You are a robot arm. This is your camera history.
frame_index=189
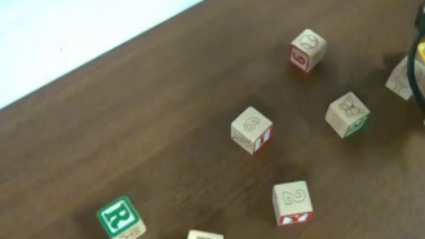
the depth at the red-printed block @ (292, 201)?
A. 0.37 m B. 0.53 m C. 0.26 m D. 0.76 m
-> A.
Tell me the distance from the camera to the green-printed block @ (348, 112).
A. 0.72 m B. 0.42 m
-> B.
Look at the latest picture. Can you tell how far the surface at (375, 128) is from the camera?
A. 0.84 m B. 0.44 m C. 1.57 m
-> B.
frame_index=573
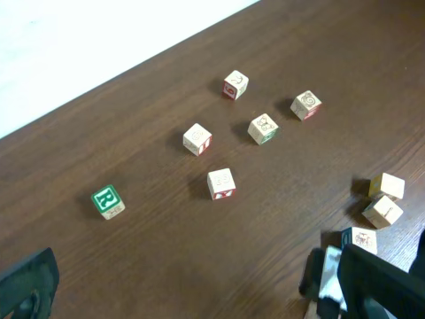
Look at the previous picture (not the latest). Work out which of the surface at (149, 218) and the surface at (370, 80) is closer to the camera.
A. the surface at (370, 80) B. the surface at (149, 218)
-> B.
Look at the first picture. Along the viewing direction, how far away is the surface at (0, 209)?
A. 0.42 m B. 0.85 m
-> A.
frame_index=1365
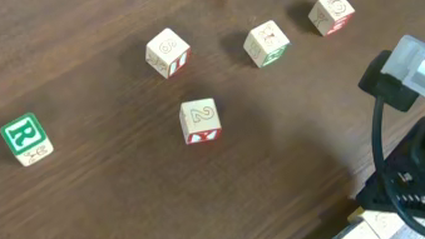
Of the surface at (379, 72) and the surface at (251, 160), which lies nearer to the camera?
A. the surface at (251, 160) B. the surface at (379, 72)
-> B.
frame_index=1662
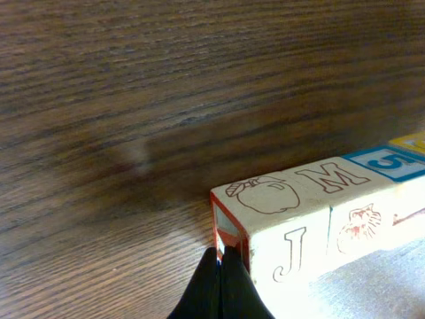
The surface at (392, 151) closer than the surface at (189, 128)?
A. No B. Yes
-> A.
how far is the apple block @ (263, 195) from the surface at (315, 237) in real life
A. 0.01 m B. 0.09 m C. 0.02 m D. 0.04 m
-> C.
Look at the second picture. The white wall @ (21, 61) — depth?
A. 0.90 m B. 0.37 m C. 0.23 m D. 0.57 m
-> B.
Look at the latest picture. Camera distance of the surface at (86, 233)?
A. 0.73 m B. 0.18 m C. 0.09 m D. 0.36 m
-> C.
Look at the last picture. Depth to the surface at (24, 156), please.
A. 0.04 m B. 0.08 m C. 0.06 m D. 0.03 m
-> B.
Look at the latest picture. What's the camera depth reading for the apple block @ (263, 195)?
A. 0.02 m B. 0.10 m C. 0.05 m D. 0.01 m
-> B.
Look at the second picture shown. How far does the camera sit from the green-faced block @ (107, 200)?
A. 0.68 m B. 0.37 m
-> B.
